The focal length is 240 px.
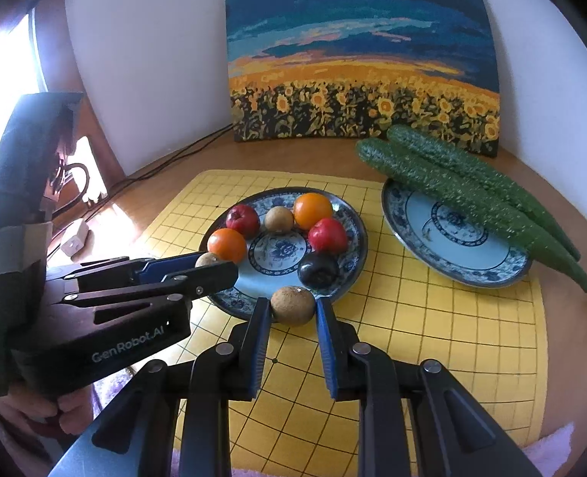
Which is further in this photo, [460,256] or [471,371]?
[460,256]

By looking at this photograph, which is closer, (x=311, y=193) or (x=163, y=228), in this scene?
(x=311, y=193)

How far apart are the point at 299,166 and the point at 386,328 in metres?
0.233

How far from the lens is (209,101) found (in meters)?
0.424

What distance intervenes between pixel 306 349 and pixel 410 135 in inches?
9.39

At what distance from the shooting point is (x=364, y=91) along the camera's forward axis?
0.303 meters

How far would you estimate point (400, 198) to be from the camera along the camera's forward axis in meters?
0.216

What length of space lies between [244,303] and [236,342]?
0.086 m

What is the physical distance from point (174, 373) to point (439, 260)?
188 millimetres

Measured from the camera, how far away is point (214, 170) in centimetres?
33.8

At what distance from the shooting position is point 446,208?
202mm

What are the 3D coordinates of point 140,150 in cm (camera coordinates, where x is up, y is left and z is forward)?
(20.1, 34.7, 42.4)

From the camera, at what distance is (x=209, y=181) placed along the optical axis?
31.5 centimetres

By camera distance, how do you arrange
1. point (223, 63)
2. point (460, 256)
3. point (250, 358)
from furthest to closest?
point (223, 63)
point (460, 256)
point (250, 358)

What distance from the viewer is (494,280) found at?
0.132 meters

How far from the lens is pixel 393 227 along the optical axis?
178mm

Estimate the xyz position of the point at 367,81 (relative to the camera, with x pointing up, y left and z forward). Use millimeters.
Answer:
(245, -114, 293)

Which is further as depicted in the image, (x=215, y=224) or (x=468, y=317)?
(x=215, y=224)

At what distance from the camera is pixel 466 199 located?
0.156 metres

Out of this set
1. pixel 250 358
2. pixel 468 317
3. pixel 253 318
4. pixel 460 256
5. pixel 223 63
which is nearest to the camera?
pixel 250 358

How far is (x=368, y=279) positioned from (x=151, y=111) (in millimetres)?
521

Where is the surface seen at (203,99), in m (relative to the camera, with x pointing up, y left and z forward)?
(0.300, 0.195, 0.417)

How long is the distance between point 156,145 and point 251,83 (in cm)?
26.1
